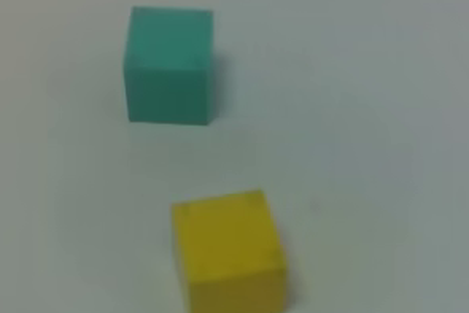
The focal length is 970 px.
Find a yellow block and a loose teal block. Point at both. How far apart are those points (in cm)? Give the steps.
Yellow block: pixel (228, 256), depth ≈ 39.7 cm
Loose teal block: pixel (170, 62), depth ≈ 47.1 cm
Gap in the image plane ≈ 9.6 cm
Depth gap = 47.1 - 39.7 = 7.4 cm
Total distance = √(gap in the image plane² + depth gap²) = √(9.6² + 7.4²) = 12.1 cm
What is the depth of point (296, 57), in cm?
53.3
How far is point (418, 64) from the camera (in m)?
0.531
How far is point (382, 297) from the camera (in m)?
0.431
